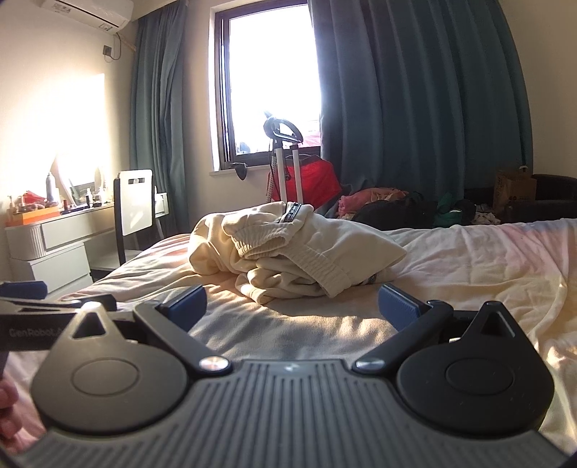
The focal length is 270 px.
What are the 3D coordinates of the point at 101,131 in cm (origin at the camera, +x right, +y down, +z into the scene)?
(-142.0, -67.7, 153.0)

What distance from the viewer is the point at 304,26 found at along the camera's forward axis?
1669mm

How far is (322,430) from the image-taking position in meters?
0.04

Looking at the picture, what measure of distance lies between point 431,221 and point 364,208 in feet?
1.09

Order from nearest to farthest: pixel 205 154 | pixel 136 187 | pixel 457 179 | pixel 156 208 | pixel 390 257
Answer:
pixel 390 257
pixel 136 187
pixel 457 179
pixel 156 208
pixel 205 154

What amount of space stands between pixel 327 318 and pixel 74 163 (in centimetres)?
184.5

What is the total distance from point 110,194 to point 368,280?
1844 millimetres

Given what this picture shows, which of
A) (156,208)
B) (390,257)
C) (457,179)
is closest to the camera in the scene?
(390,257)

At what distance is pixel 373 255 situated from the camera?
1.360 feet

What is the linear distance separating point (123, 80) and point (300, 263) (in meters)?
2.28

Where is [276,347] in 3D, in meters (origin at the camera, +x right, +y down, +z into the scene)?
(-0.020, 0.143, 0.286)

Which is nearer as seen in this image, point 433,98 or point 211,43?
point 433,98

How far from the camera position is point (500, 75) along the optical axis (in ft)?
4.18

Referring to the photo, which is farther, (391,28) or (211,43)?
(211,43)

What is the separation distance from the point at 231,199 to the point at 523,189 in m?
1.97

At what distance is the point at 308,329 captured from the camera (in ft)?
1.03

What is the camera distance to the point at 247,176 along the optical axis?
1.85 m

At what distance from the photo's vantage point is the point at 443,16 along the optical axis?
50.02 inches

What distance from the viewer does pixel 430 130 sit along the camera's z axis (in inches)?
59.05

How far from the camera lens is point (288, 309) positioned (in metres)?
0.37

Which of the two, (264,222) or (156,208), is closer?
(264,222)

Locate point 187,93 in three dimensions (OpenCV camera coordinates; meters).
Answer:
(-0.837, -1.027, 1.821)

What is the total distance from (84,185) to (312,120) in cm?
166.4
